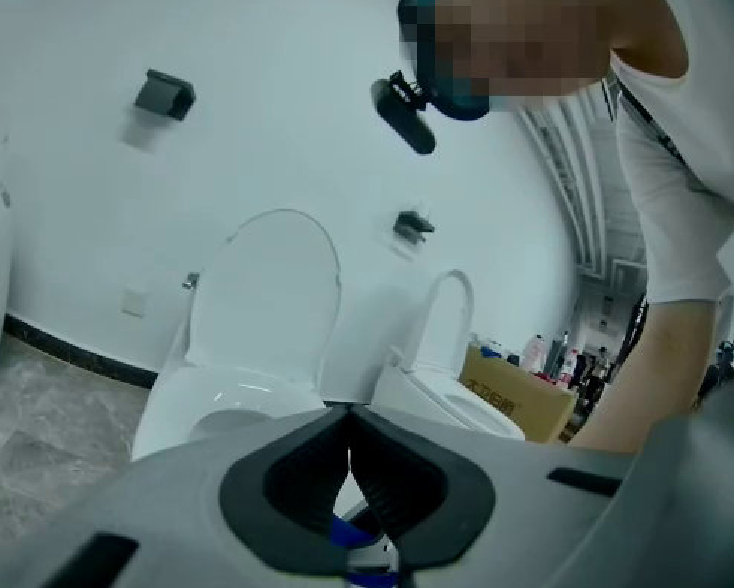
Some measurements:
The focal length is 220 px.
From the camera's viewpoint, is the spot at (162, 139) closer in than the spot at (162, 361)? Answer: Yes.
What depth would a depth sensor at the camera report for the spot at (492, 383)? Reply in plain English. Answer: Looks like 123.1cm.
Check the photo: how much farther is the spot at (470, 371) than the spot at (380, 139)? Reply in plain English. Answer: Approximately 45.7cm.
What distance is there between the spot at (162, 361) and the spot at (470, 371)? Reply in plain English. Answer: Around 161.0cm, point to point.
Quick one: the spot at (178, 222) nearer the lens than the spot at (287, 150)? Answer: Yes.
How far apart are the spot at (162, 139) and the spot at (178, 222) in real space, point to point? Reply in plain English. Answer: The distance is about 29.7cm.
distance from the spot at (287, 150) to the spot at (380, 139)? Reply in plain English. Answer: I'd say 42.2cm.
